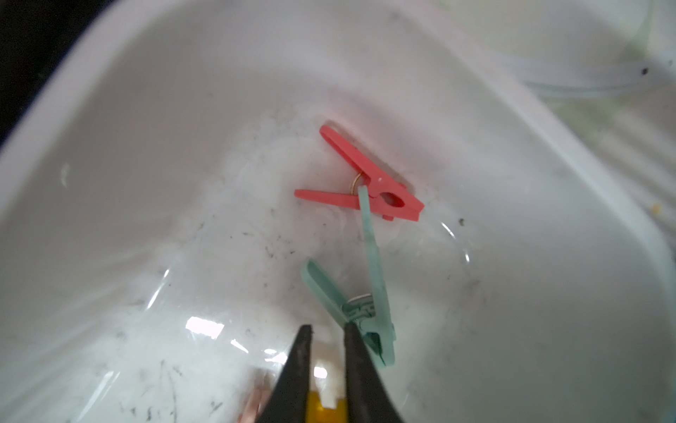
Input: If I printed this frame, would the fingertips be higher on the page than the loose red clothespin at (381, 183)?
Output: no
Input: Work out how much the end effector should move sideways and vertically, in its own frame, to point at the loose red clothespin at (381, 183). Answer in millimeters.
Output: right by 22, up by 49
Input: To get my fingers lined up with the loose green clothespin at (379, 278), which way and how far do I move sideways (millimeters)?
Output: right by 21
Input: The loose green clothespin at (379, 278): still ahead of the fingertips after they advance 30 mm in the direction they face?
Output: no
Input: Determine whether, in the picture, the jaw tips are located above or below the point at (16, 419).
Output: above
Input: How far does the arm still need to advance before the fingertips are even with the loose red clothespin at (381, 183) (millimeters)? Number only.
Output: 35
